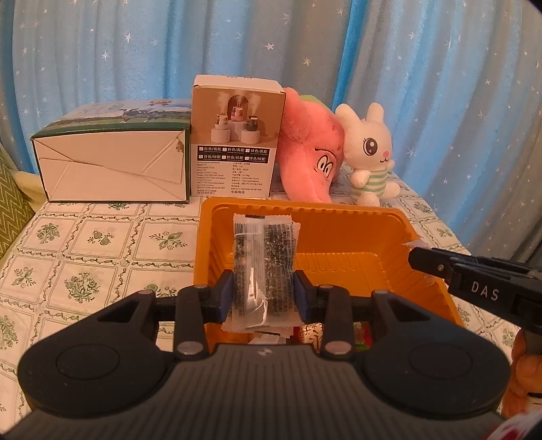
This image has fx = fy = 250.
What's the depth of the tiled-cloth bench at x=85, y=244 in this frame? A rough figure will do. Looks like 284 mm.
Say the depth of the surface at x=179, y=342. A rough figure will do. Depth: 62 mm.
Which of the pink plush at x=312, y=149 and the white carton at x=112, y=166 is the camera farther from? The pink plush is the more distant one.
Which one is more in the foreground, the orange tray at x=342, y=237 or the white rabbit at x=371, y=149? The orange tray is nearer.
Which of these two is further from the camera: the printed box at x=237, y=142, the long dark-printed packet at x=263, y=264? The printed box is further away.
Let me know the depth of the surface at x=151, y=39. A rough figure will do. Around 506 mm.
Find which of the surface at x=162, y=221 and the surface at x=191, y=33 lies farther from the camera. The surface at x=191, y=33, by depth.
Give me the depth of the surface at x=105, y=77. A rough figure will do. Depth: 550 mm.
